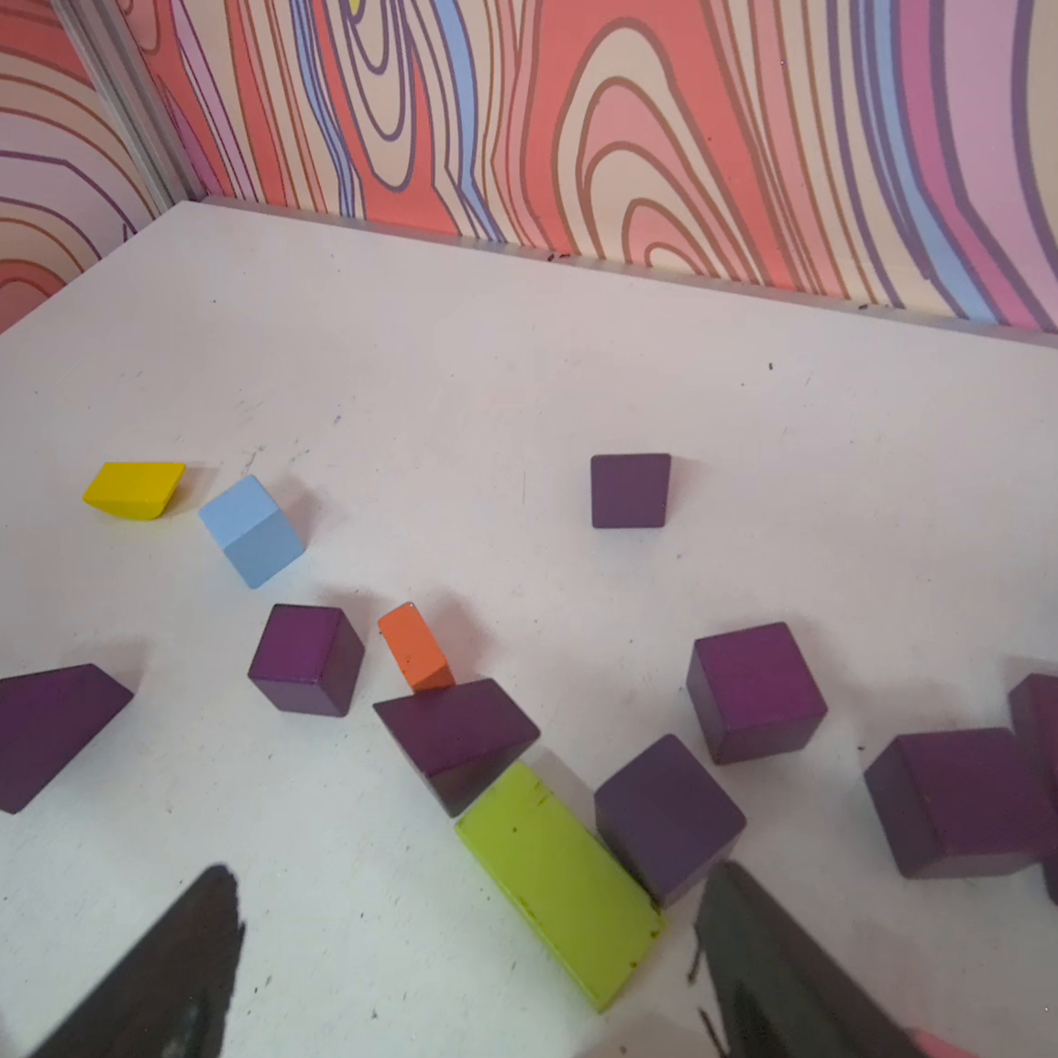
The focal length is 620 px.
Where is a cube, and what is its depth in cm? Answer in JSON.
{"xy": [671, 822], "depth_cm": 17.1}
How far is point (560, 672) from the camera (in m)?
0.236
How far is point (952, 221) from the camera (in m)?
0.303
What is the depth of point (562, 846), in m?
0.187
